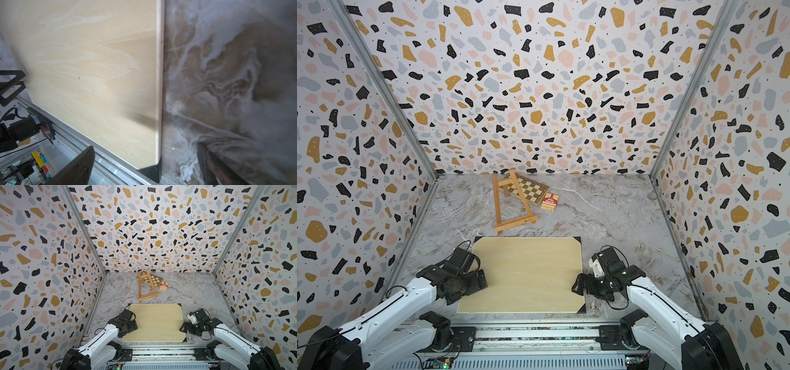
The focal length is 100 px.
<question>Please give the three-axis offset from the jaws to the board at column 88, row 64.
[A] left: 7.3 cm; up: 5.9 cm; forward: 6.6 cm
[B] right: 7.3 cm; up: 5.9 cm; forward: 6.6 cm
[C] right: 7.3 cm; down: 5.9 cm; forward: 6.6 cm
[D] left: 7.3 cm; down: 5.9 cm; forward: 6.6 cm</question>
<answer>A</answer>
